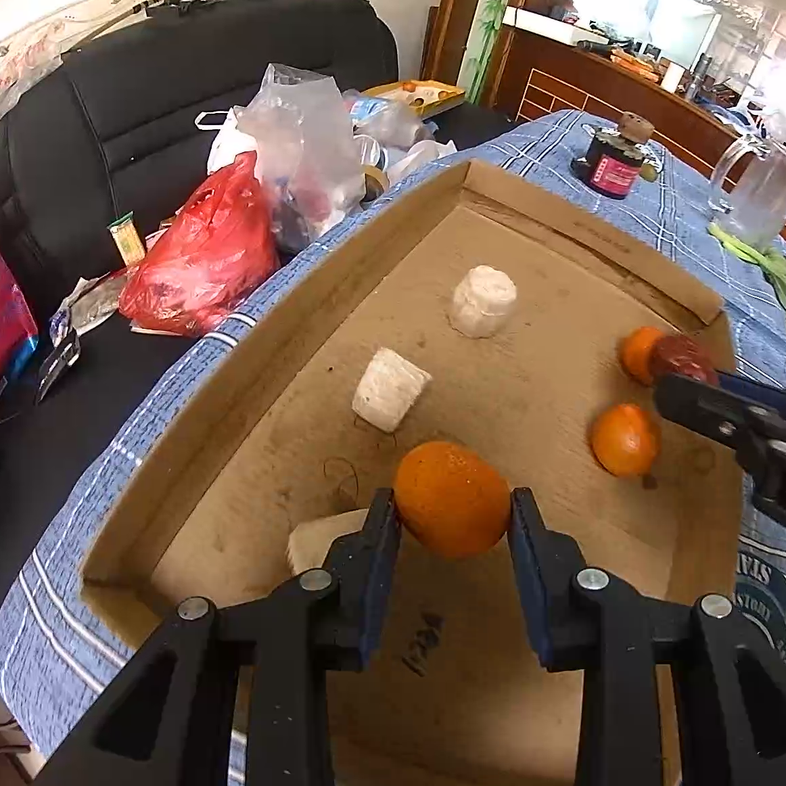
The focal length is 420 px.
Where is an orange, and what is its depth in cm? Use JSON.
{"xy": [452, 496], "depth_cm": 10.6}
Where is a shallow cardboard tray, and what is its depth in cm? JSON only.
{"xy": [563, 220], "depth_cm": 24.9}
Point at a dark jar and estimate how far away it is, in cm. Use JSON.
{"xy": [618, 164], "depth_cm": 33.6}
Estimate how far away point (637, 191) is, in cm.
39.5
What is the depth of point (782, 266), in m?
0.383
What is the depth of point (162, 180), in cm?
59.4
